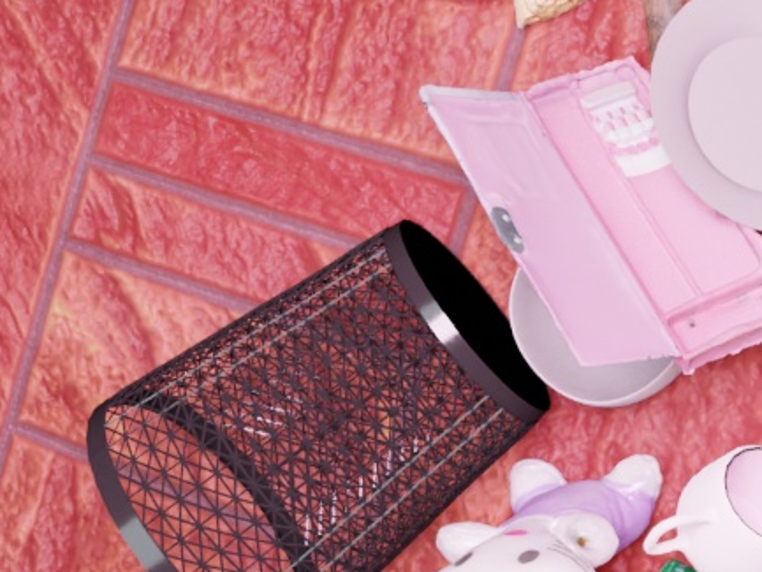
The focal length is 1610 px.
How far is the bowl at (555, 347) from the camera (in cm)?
110.1
